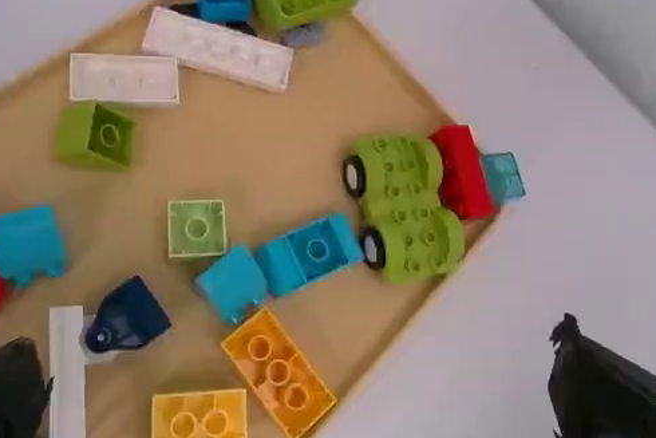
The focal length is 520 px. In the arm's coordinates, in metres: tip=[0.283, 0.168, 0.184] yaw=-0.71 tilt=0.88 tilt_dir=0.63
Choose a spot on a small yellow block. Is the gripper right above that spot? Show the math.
Small yellow block: pixel (260, 347)
Where the gripper would land: (196, 381)
Gap right in the picture ≈ 0.033 m
Gap up in the picture ≈ 0.017 m
Picture right, in the arm's axes = (cos(yaw), sin(yaw)) = (cos(-0.71), sin(-0.71)) = (0.758, -0.652)
Picture up, in the arm's axes = (-sin(yaw), cos(yaw)) = (0.652, 0.758)
Move = gap right × picture right + gap up × picture up = 0.033 × (0.758, -0.652) + 0.017 × (0.652, 0.758) = (0.036, -0.009) m
Goal = tip + move = (0.283, 0.168) + (0.036, -0.009) = (0.319, 0.159) m
Length of the move = √(0.036² + (-0.009)²) = 0.037 m
Lined up (within 0.02 m)? 0.037 ≥ 0.02, so no
